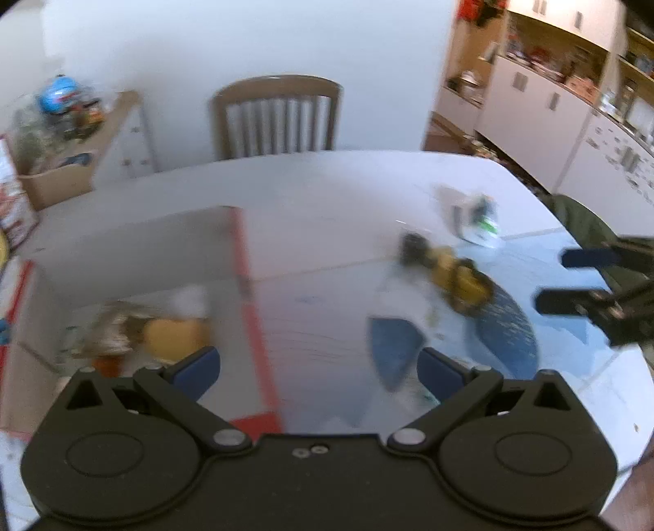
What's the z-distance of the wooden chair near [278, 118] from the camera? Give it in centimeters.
~101.9 centimeters

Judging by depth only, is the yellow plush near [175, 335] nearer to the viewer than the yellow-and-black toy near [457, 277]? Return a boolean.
true

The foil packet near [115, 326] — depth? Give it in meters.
~0.253 meters

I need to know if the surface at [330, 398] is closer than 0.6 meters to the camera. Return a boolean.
true

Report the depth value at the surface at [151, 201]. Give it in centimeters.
~43.9 centimeters

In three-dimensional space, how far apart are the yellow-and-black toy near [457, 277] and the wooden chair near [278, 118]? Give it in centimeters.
~95.6 centimeters

